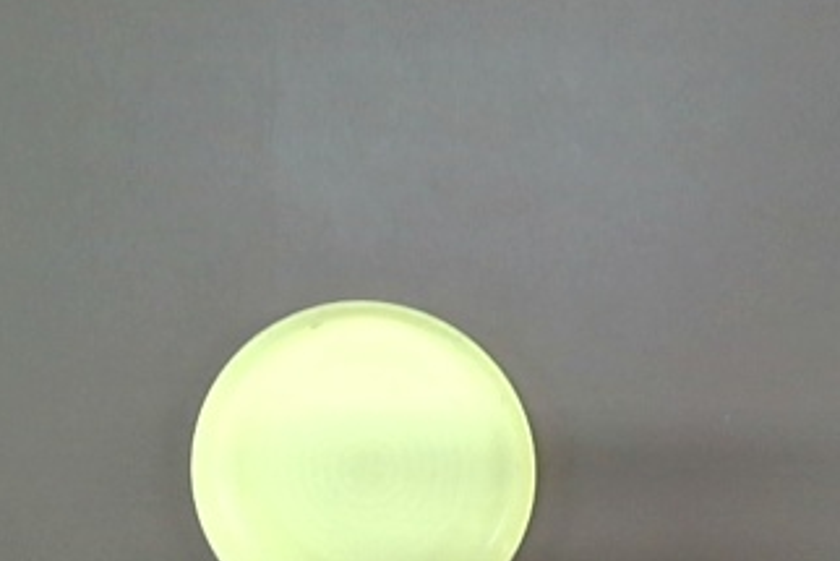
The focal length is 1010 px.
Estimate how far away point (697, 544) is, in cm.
56.9
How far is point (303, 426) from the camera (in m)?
0.555
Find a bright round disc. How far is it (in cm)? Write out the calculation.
Location: (363, 444)
Edge pixels: (191, 470), (533, 470)
Size in pixels = 533 - 191 = 342 px
Physical size ≈ 18.6 cm
Depth = focal length × physical size / size in pixels = 1010 × 18.6 / 342 = 54.9 cm
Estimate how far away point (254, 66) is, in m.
0.535
